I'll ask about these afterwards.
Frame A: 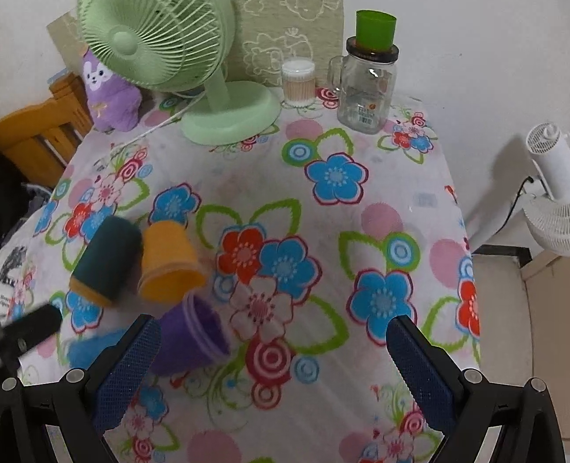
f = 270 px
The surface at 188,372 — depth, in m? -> 0.244
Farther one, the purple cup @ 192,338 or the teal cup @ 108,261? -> teal cup
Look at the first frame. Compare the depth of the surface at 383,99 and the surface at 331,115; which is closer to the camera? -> surface at 383,99
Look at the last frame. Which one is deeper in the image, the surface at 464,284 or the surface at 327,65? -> surface at 327,65
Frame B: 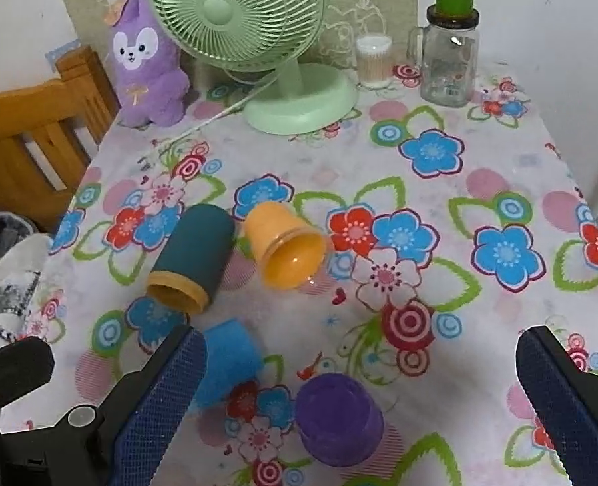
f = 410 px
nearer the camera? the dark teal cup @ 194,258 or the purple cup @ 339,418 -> purple cup
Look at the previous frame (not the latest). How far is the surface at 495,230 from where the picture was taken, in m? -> 0.551
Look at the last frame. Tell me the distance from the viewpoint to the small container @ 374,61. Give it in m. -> 0.563
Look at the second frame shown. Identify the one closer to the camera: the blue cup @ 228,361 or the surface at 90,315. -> blue cup @ 228,361
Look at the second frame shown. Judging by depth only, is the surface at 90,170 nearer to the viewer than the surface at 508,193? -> nope
